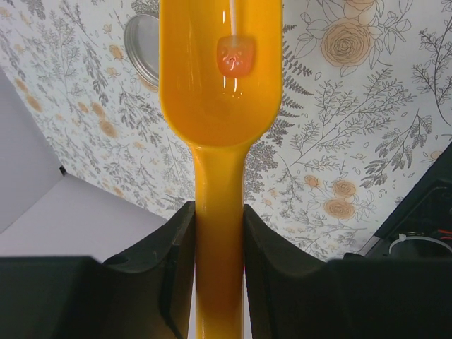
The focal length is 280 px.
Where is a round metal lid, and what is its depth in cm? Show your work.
Location: (142, 27)
Endpoints: (141, 14), (141, 75)
Span in pixels = 75 - 14 = 61 px
Actual span: about 7.2 cm
Distance = focal length * actual span / span in pixels = 280 * 7.2 / 61 = 33.0 cm
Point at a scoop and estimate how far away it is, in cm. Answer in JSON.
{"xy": [217, 112], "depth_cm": 13.9}
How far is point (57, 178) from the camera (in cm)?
77.9
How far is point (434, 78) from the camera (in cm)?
21.9
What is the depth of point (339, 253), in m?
0.440
